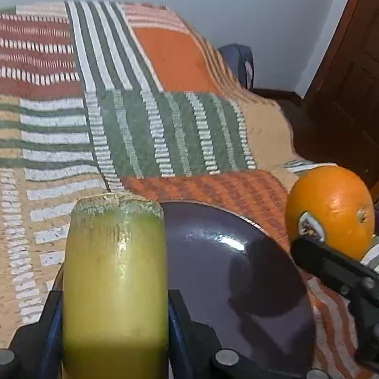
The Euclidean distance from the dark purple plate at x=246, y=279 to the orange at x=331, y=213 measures 11.1 centimetres.
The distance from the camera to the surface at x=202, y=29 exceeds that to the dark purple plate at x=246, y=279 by 113.1 centimetres.
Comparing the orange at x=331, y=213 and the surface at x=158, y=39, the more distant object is the surface at x=158, y=39.
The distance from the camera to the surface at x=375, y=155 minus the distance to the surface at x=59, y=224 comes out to 145.5 centimetres.
